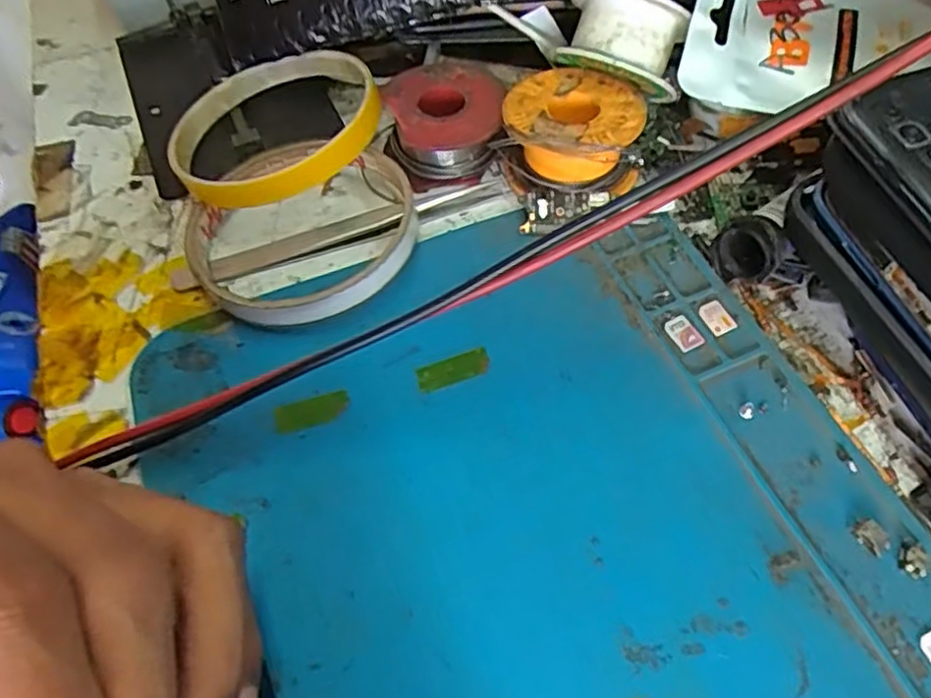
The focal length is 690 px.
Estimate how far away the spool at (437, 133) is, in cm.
28.1
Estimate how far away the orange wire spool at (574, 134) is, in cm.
27.1
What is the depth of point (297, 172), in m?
0.263
